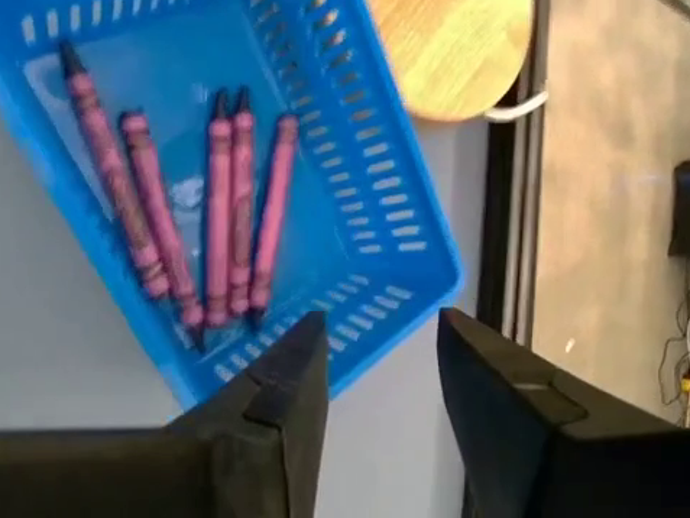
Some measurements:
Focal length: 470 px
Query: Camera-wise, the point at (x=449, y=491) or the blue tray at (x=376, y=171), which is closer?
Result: The blue tray at (x=376, y=171)
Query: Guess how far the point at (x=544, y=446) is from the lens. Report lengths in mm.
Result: About 64 mm
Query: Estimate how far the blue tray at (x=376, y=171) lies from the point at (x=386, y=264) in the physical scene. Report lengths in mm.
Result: About 43 mm
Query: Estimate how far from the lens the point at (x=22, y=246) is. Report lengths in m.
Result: About 0.152 m
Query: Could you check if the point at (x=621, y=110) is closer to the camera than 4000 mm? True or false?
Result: True
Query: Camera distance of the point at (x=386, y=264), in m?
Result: About 0.208 m
